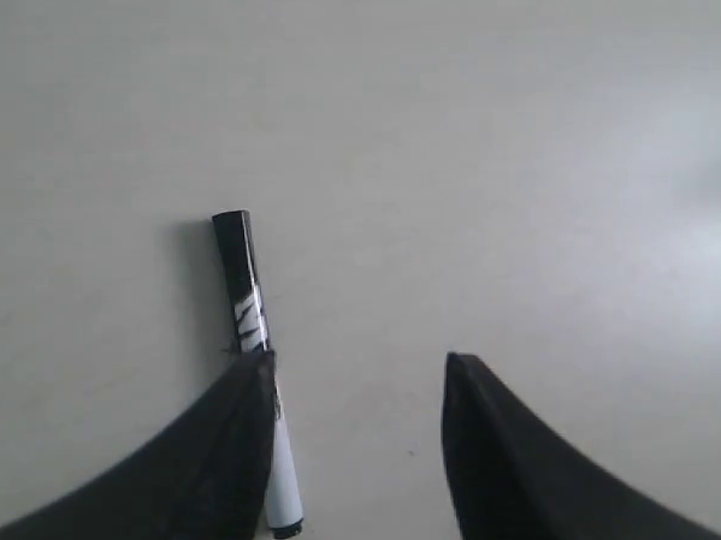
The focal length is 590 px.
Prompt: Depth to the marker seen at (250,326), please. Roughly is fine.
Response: ~26 centimeters.

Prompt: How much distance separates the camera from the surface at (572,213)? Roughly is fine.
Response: ~35 centimeters.

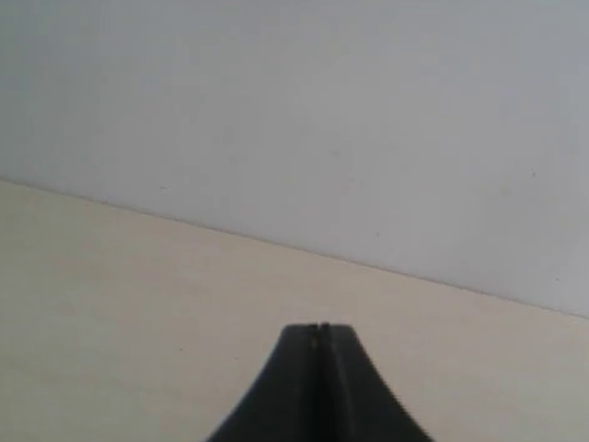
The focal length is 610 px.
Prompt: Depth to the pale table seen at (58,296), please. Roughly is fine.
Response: ~51 centimeters.

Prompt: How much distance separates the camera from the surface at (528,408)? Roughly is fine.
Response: ~54 centimeters.

